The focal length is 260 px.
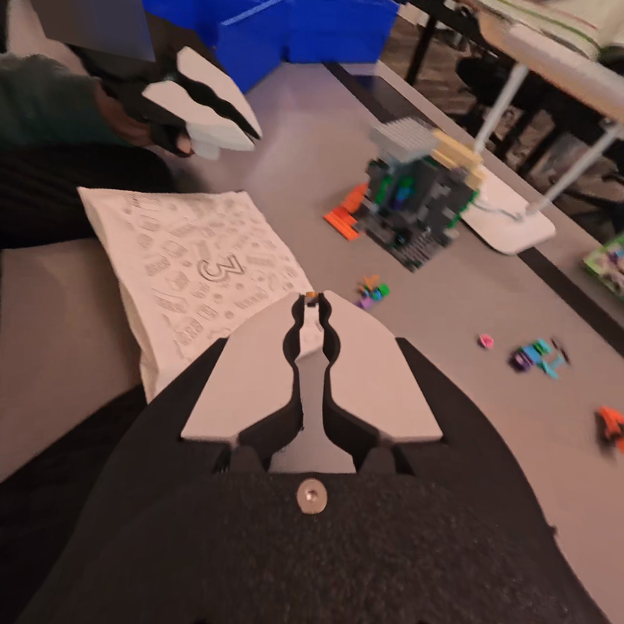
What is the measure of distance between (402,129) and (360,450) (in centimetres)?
33.2

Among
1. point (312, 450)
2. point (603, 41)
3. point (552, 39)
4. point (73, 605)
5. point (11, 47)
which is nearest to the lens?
point (73, 605)

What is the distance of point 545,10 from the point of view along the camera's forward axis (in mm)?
293

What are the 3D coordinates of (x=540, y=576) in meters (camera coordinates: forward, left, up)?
(0.043, -0.037, -0.043)

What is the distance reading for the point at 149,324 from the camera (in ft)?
0.598

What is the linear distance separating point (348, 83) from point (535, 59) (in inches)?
15.21

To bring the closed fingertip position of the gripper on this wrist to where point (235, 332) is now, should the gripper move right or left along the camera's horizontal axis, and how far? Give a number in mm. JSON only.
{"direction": "left", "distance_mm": 29}

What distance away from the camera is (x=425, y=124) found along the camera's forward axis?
12.05 inches

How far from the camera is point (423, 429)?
65 mm

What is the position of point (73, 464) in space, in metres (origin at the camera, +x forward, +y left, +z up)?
(0.155, 0.141, -0.090)

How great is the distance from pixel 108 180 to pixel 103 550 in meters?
0.340

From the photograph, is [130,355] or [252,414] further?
[130,355]

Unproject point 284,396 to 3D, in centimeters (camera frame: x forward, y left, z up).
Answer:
(7.3, 0.8, -2.4)

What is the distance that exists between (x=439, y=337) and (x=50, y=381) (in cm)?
33.7

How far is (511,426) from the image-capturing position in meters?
0.240

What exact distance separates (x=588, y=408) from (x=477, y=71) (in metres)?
2.326

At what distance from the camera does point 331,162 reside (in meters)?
0.406

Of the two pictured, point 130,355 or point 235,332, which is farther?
point 130,355

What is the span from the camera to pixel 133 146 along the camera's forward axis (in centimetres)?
30.4

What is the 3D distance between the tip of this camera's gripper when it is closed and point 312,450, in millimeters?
127

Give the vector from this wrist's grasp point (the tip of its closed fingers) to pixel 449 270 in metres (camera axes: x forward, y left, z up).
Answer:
(0.188, -0.174, 0.044)

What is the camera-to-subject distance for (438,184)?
0.320 metres

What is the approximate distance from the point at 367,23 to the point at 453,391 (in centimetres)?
84.8

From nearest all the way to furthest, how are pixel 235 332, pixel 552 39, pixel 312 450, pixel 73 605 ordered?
pixel 73 605 < pixel 235 332 < pixel 312 450 < pixel 552 39

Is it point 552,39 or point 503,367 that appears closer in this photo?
point 503,367

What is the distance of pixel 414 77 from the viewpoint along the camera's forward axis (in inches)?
82.94

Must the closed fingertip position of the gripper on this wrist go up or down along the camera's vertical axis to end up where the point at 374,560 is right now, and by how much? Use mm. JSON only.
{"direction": "down", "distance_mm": 48}
